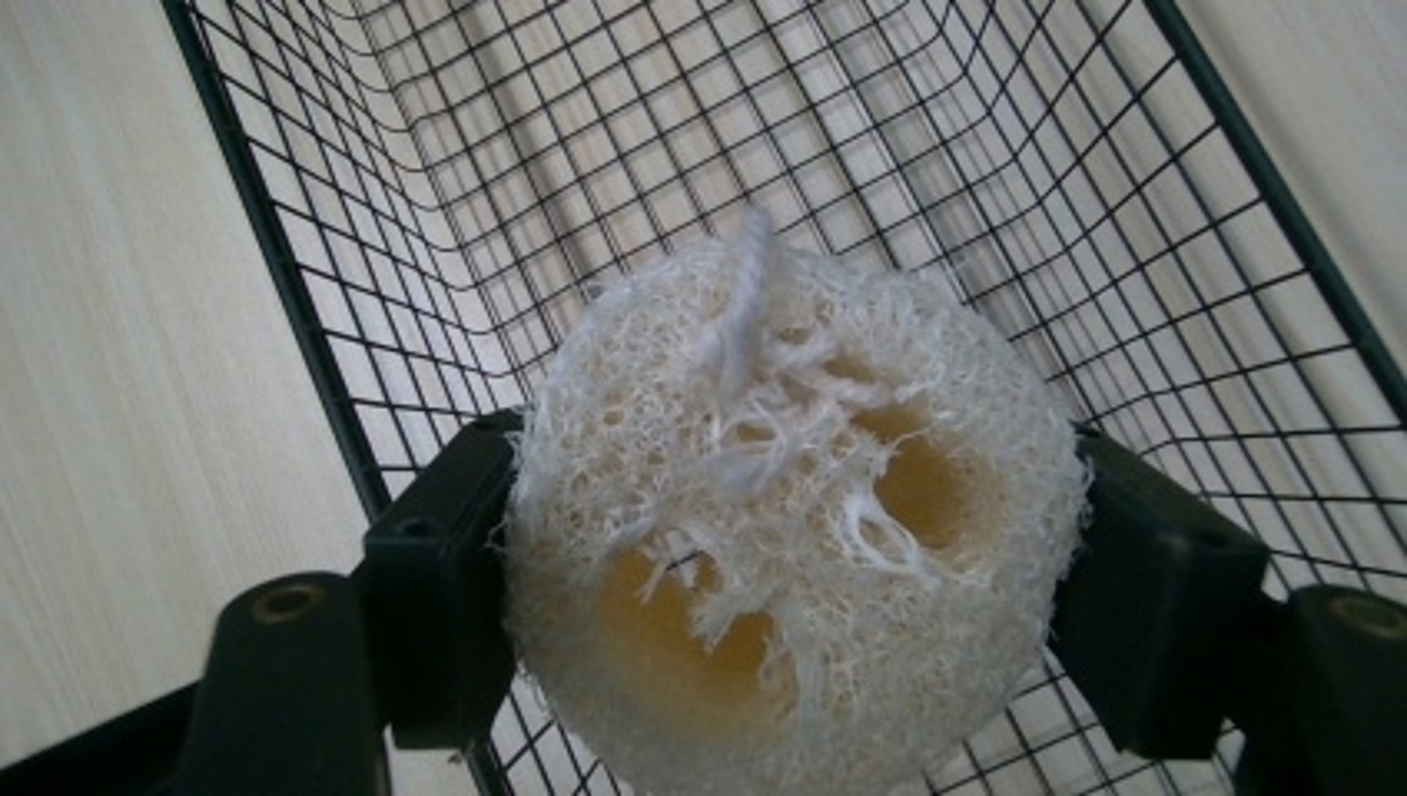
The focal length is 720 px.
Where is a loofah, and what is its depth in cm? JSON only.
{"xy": [794, 532], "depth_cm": 6.2}
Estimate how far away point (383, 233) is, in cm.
20.6
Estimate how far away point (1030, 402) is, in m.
0.062
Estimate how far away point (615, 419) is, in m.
0.061
